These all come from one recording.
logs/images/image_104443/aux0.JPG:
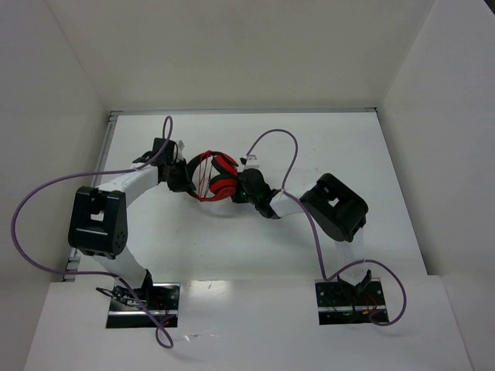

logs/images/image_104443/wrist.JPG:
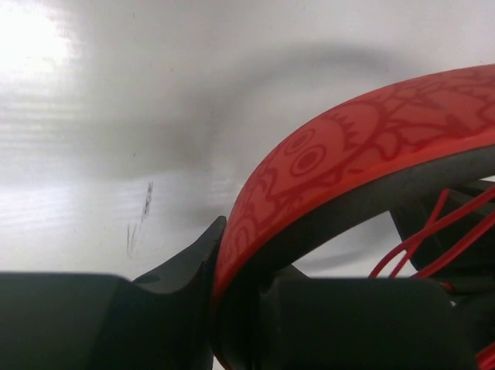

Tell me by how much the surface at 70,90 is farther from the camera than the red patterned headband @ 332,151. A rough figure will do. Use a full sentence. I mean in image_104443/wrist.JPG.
Behind the red patterned headband @ 332,151, at a greater camera distance, sits the surface at 70,90, by 7 centimeters.
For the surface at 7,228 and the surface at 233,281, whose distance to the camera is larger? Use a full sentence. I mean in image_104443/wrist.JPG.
Of the surface at 7,228 and the surface at 233,281, the more remote from the camera is the surface at 7,228.
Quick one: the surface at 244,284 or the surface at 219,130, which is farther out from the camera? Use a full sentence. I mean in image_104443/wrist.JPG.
Of the surface at 219,130 and the surface at 244,284, the one sitting further away is the surface at 219,130.
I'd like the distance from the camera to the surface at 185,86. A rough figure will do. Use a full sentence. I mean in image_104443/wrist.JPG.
From the lens, the surface at 185,86 is about 15 centimeters away.
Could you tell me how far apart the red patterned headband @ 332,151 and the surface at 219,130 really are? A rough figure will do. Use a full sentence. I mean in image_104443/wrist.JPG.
The Euclidean distance from the red patterned headband @ 332,151 to the surface at 219,130 measures 11 centimeters.
